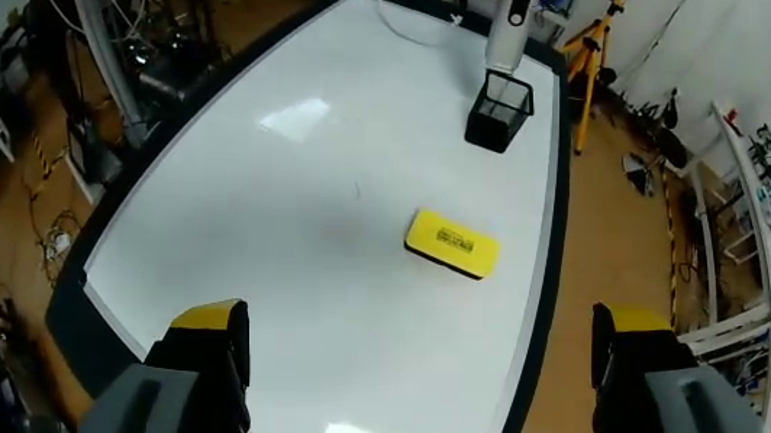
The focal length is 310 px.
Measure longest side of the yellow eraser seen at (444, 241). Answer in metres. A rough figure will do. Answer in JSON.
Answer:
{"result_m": 0.11}
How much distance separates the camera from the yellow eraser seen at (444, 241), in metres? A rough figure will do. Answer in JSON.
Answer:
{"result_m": 0.35}
